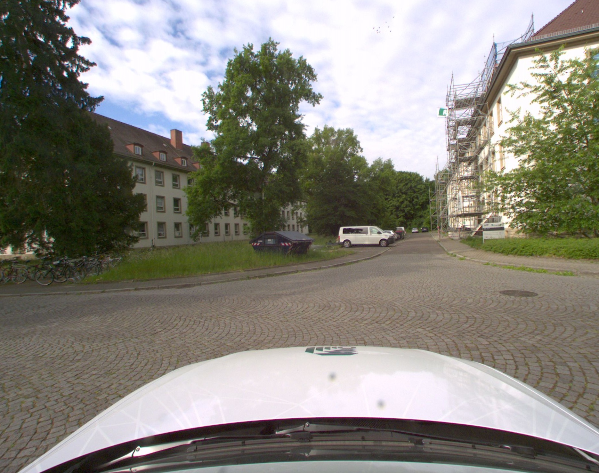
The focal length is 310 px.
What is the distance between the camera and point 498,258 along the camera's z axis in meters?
12.7

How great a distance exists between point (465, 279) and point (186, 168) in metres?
48.0

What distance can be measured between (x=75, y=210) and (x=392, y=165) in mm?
46821

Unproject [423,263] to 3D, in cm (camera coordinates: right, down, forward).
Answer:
(522, 113, 1253)

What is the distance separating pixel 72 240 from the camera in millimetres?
21466

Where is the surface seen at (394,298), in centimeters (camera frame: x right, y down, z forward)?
(203, 129, 643)

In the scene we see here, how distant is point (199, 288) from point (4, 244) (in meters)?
17.1

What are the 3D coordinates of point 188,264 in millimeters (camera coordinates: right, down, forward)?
(-4938, 1252, 14613)

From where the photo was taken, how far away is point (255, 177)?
33235mm

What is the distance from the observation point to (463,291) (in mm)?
6700

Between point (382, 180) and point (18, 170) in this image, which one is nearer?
point (18, 170)

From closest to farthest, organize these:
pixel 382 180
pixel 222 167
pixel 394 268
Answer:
pixel 394 268 < pixel 222 167 < pixel 382 180

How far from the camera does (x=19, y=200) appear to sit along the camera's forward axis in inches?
802

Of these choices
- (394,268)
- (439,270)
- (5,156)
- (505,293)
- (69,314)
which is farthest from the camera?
(5,156)

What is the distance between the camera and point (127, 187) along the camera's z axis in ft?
85.9

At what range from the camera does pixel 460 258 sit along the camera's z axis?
14.4 metres

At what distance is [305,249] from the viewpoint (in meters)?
17.1

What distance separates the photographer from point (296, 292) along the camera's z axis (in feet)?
25.8

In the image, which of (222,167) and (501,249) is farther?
(222,167)

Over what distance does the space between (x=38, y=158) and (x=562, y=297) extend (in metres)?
26.7

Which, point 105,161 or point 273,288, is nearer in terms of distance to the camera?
point 273,288

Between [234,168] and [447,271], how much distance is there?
25.8 metres

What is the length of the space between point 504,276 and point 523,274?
934 mm
